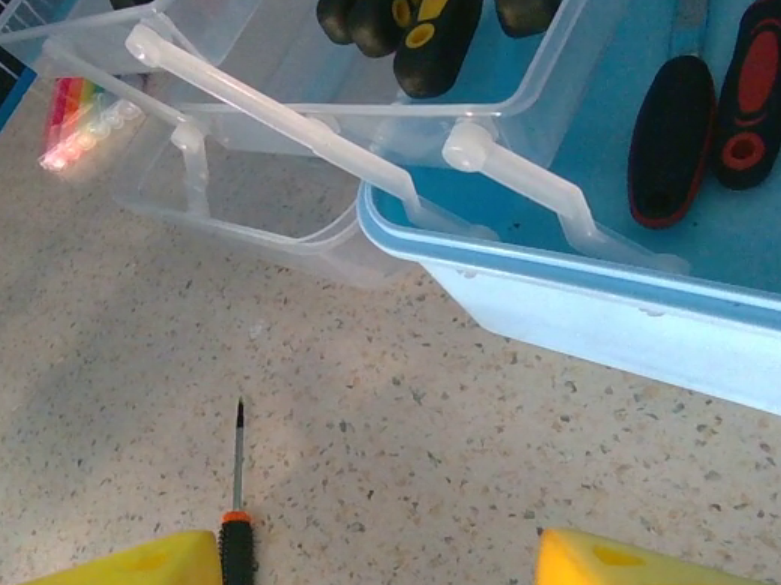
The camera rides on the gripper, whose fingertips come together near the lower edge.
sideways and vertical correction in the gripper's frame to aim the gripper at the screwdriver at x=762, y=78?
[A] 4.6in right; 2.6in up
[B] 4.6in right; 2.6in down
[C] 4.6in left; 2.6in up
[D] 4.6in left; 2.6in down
A
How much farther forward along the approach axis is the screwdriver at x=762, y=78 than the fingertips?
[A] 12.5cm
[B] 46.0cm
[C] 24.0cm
A
